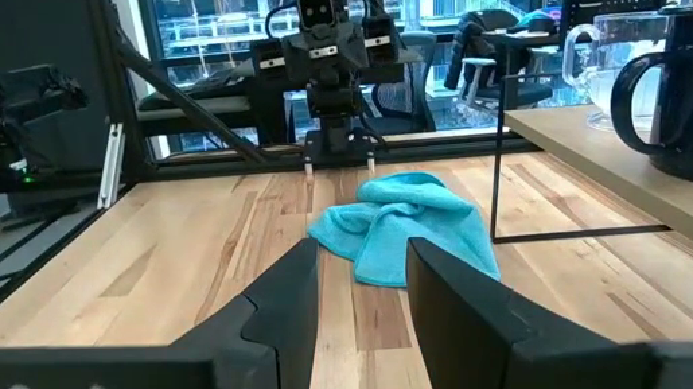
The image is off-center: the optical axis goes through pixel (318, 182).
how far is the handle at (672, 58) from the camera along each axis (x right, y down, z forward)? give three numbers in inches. (7.0, -2.5, 8.7)
